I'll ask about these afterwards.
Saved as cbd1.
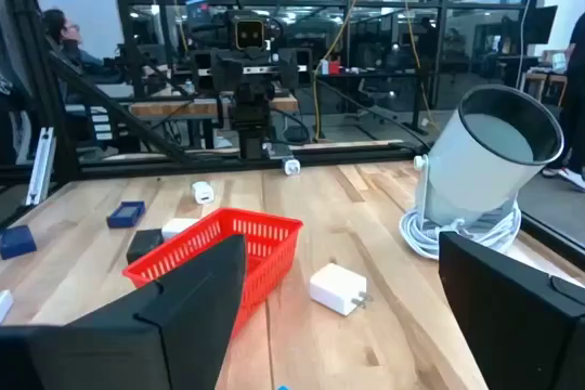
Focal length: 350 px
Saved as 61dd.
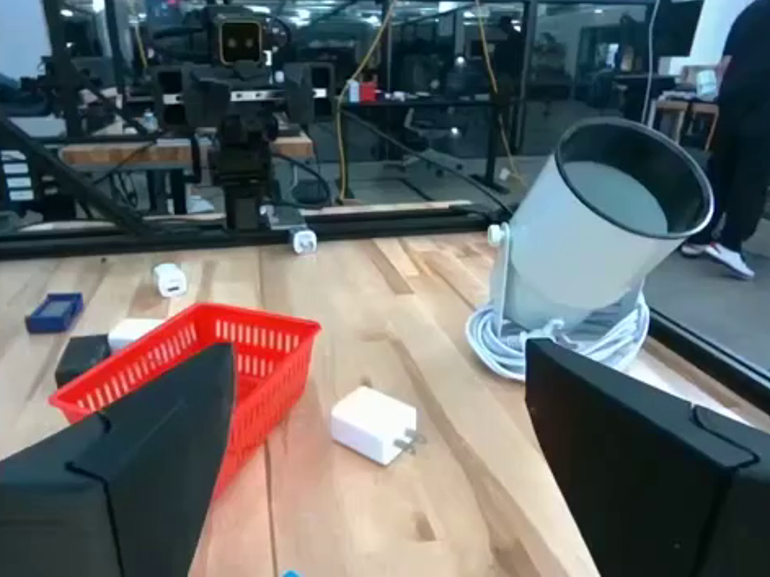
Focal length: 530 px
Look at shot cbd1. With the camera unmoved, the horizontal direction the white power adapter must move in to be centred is right.
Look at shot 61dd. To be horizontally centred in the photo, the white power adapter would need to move right.
